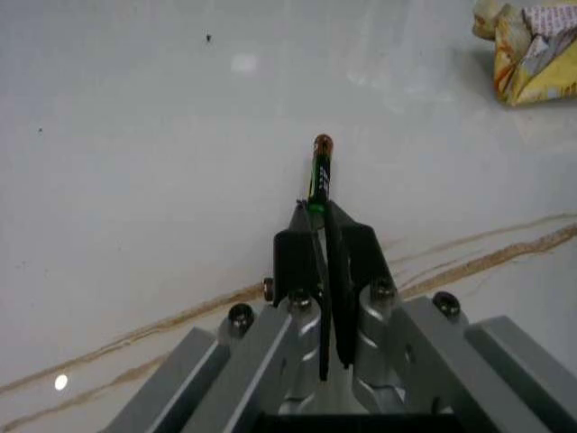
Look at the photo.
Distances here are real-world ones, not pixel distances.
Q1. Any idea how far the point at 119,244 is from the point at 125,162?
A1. ~1.7 inches

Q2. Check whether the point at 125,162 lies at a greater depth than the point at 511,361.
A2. Yes

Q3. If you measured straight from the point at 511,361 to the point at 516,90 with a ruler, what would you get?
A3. ~6.6 inches

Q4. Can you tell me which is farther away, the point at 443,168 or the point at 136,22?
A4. The point at 136,22

